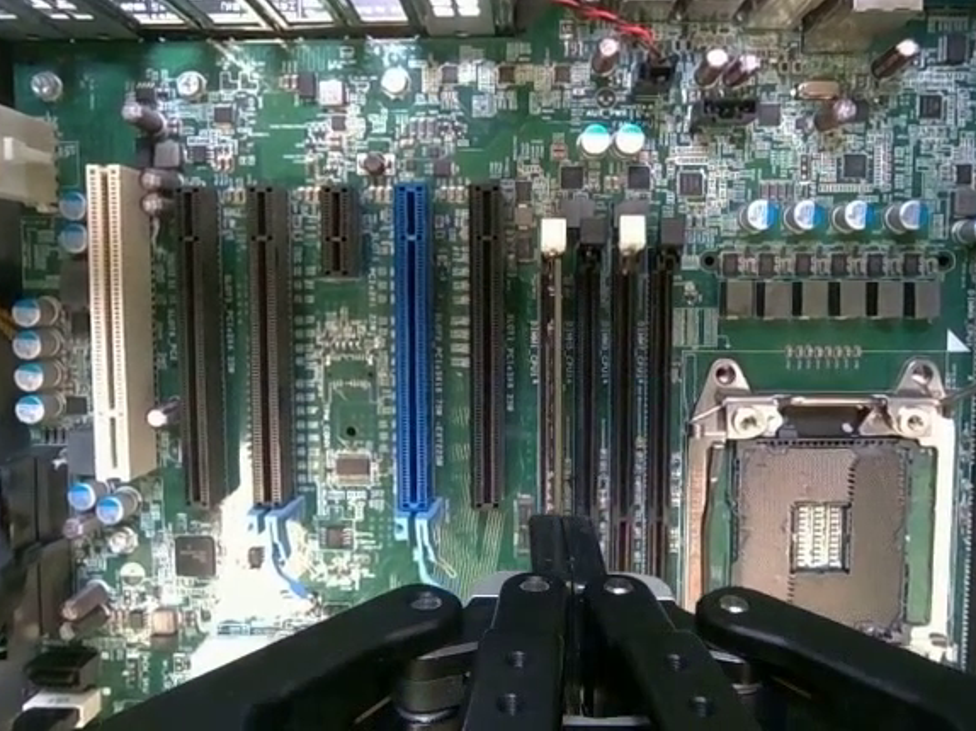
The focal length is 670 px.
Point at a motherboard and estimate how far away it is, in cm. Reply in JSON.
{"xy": [400, 298], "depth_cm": 18.4}
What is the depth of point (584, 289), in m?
0.18
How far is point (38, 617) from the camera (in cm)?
18.2
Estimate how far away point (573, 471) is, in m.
0.19
